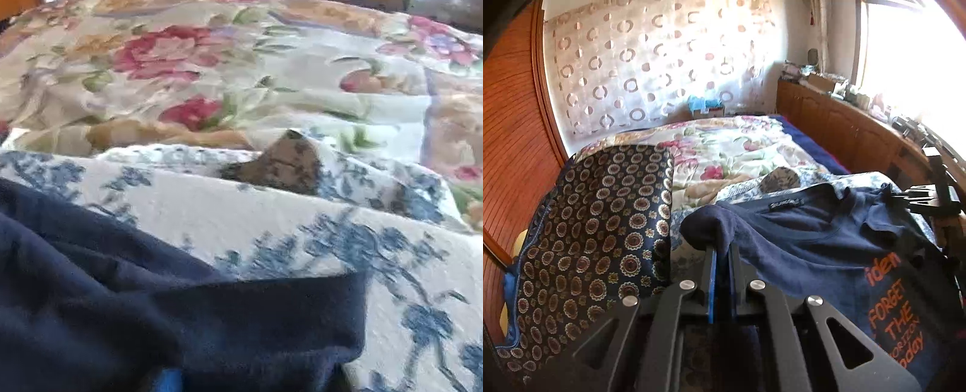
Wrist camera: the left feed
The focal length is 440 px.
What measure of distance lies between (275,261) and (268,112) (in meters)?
0.581

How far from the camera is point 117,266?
14.4cm

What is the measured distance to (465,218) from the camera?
525mm

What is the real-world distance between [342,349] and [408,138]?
2.047 ft

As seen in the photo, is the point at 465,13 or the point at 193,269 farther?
the point at 465,13

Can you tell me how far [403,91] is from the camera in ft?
2.557

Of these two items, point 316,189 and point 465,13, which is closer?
point 316,189

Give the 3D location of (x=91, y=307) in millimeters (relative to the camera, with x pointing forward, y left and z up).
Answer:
(124, 46, -33)

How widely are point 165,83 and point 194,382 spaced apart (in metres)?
0.774

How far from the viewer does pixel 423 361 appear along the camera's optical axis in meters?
0.122

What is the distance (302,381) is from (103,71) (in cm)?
90.1

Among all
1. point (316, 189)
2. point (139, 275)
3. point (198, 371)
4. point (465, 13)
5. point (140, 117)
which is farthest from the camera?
point (465, 13)

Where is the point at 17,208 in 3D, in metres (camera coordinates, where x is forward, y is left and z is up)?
(0.169, 0.096, -0.002)

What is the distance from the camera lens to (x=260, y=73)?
2.740ft

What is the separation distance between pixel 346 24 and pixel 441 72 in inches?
10.92

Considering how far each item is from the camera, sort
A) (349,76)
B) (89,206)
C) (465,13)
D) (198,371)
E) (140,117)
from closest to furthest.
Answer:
(198,371) < (89,206) < (140,117) < (349,76) < (465,13)

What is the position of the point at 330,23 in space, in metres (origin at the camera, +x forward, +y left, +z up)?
(1.002, -0.215, 0.432)

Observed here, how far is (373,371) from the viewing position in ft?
0.398

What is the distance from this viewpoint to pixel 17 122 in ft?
2.477

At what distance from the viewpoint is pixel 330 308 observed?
0.382 ft

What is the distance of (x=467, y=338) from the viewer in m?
0.126

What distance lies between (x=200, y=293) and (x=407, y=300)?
0.071m

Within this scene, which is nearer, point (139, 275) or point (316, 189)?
point (139, 275)
